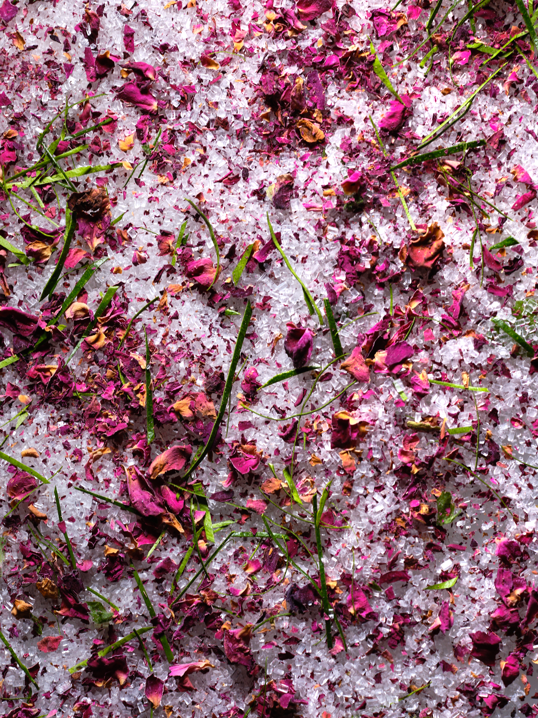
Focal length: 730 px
The brown dried leaf bit at (424, 249) is approximately 11 mm in width.
The true length of the thin green leaf at (226, 389), not its pixel size, is 60 mm.
The true width of the dark purple petal at (298, 344) is 9 mm.
The longest side of the dark purple petal at (298, 344) is approximately 14 mm.
As far as I can tell, the thin green leaf at (226, 389) is 232 mm from the camera.
